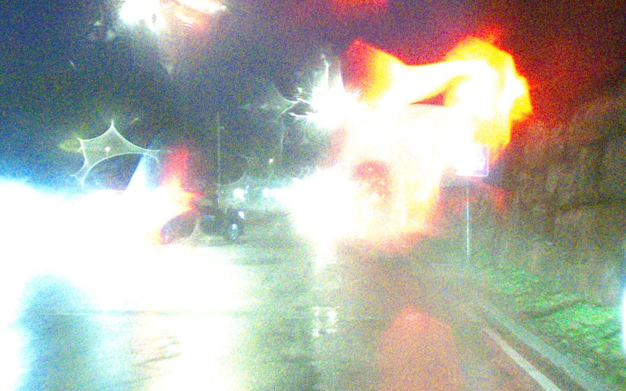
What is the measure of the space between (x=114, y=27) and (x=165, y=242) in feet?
22.6

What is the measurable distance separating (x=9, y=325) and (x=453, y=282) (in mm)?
9000

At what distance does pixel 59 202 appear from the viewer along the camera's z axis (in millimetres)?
25585

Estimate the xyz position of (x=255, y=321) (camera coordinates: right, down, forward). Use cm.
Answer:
(-69, 145, 995)

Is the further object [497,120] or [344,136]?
[344,136]

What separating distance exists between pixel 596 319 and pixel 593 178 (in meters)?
2.05

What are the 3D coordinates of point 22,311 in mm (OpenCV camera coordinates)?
(-3633, 1390, 10459)

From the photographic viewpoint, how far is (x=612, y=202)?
9.57m

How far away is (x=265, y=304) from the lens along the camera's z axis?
37.4ft

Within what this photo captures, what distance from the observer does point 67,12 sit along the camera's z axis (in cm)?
2518

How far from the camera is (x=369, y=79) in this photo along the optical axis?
31.0 metres

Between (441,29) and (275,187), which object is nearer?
(441,29)

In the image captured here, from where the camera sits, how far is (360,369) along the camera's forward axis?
7.21 metres

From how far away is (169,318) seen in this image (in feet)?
32.4

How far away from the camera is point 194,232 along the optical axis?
2401 cm

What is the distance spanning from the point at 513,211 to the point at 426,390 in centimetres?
1015

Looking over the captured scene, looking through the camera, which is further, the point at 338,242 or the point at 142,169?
the point at 338,242

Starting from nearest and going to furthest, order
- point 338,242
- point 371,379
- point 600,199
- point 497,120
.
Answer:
point 371,379 → point 600,199 → point 497,120 → point 338,242

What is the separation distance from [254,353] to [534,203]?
22.4ft

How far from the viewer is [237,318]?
32.9ft

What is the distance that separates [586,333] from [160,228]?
16.5m

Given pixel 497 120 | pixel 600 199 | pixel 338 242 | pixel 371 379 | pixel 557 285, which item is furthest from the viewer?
pixel 338 242

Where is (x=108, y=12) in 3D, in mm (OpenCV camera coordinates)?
(-6232, -5305, 25421)
